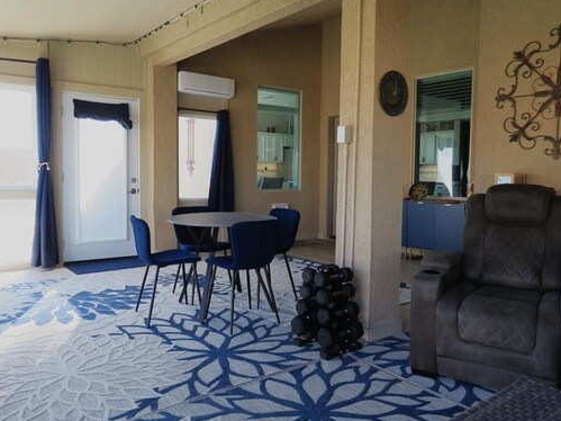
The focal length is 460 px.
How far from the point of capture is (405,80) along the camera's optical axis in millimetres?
3356

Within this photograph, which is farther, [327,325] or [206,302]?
[206,302]

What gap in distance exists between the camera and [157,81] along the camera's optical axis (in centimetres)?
612

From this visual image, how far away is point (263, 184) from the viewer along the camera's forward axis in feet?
24.2

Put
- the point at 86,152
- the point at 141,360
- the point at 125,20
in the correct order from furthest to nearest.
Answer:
the point at 86,152 > the point at 125,20 > the point at 141,360

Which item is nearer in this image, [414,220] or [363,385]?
[363,385]

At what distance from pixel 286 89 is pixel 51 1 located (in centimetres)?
398

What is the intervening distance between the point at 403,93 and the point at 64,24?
12.3 ft

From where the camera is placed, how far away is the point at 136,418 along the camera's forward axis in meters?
2.29

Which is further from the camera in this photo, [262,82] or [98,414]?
[262,82]

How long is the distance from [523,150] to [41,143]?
5490 mm

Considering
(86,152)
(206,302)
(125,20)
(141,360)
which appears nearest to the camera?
(141,360)

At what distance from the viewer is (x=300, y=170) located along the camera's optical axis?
25.5 feet

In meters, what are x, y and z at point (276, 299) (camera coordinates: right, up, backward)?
(-0.04, -0.84, -4.31)

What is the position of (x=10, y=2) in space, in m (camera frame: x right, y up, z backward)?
(-2.42, 1.86, -4.08)

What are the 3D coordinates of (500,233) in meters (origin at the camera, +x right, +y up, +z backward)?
(1.51, -0.16, -3.13)

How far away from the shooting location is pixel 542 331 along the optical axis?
2370 millimetres

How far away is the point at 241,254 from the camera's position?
3436 mm

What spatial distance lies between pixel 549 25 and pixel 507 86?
0.68 m

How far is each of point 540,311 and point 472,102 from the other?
13.0 ft

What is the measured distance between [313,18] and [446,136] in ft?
9.63

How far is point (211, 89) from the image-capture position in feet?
21.2

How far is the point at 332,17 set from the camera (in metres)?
7.50
